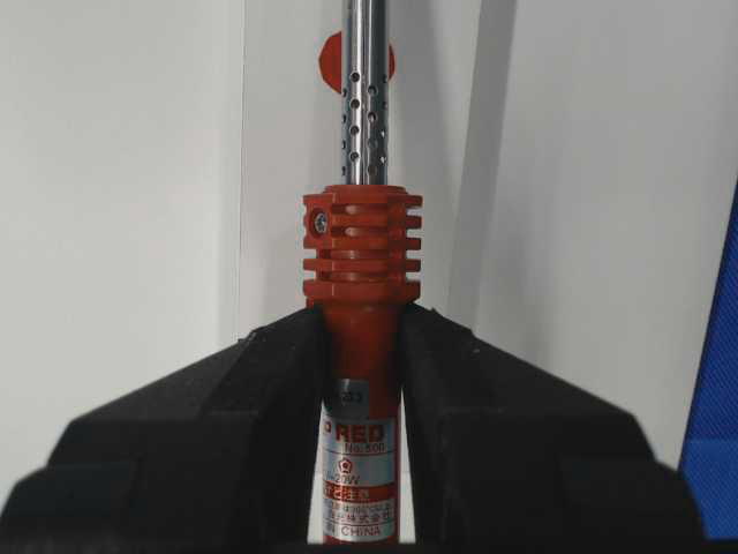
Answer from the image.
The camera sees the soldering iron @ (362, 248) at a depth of 14.6 cm.
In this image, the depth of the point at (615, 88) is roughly 20.7 cm.
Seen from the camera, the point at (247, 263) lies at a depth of 20.5 cm.
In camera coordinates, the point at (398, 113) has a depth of 18.9 cm.
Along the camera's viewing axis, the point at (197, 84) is 20.2 cm out.
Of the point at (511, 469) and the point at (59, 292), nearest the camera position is the point at (511, 469).
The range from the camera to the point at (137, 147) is 20.6 cm.
